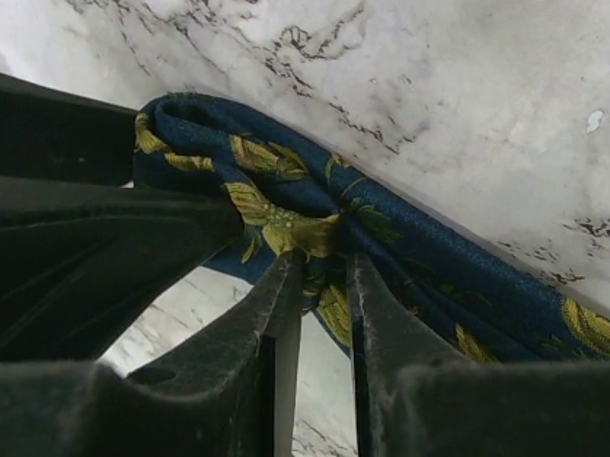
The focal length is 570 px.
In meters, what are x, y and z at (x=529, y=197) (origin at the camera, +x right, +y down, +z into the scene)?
(0.048, -0.007, 0.119)

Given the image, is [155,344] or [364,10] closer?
[364,10]

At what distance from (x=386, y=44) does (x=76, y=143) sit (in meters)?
0.093

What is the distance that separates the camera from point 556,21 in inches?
4.11

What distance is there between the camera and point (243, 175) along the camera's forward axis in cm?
14.9

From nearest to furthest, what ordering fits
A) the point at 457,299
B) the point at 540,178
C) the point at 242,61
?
the point at 540,178
the point at 457,299
the point at 242,61

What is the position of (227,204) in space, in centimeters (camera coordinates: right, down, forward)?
(-2.0, -0.6, 15.0)

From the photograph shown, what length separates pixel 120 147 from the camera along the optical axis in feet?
0.567

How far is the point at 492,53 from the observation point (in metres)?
0.115

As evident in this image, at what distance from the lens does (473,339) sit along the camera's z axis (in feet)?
0.444

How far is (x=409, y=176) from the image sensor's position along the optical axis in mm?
137

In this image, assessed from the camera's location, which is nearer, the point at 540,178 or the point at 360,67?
the point at 540,178

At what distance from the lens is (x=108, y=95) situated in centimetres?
20.9

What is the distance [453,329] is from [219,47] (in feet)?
0.336

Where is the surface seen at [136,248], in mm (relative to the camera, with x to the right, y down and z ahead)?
(-39, 4, 137)

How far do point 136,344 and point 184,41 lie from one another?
0.134 meters

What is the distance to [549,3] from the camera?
104 millimetres

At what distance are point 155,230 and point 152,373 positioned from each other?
6.5cm

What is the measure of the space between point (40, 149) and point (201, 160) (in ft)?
0.154

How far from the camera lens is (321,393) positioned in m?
0.182

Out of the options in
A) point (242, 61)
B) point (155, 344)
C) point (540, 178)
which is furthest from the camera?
point (155, 344)

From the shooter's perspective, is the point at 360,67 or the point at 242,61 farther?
the point at 242,61

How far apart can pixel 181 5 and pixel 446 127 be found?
94mm
